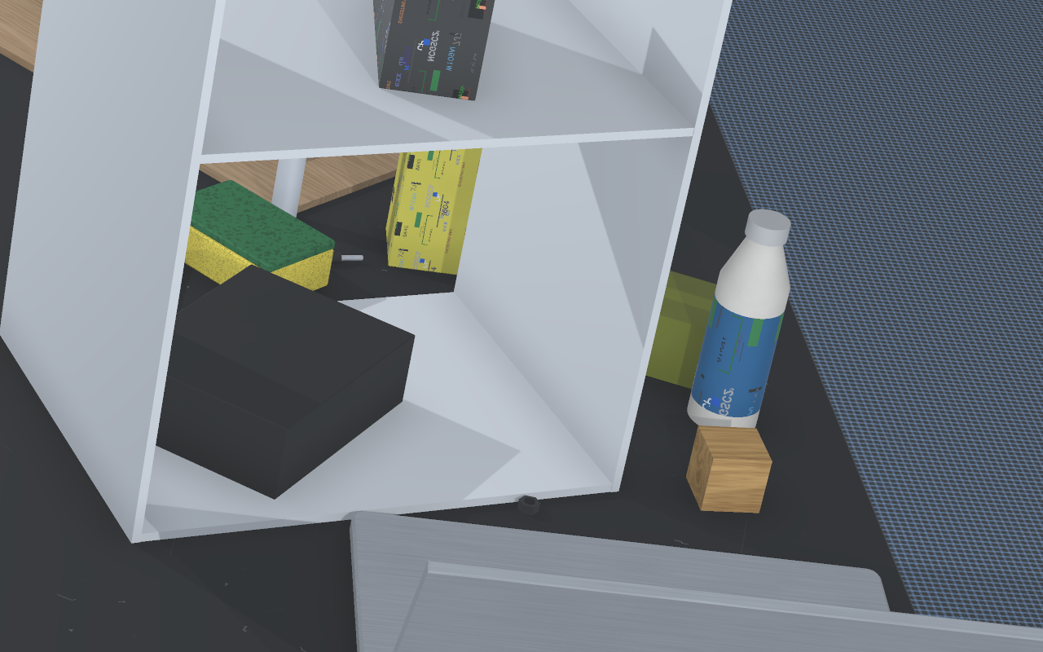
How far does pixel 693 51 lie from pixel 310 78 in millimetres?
248

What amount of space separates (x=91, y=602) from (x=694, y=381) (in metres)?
0.527

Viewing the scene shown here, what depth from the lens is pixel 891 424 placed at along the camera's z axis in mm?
4506

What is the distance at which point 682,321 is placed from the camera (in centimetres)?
264.1

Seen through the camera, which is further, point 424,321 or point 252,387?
point 424,321

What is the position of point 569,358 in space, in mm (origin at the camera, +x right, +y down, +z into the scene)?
(34, 22, 2557)

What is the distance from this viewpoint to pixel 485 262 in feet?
8.733

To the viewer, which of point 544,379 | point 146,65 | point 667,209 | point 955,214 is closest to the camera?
point 146,65

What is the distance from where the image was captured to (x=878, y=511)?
4.321 meters

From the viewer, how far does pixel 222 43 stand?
236.3cm

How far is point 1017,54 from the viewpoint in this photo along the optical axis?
5555mm

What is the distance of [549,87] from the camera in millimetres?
2395

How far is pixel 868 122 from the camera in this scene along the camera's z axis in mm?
5247

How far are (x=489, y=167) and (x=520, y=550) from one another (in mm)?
351

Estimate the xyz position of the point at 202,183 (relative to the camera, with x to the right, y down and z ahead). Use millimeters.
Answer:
(-242, -108, 2798)

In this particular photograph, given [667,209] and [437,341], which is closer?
[667,209]

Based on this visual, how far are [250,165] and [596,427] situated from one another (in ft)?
1.432
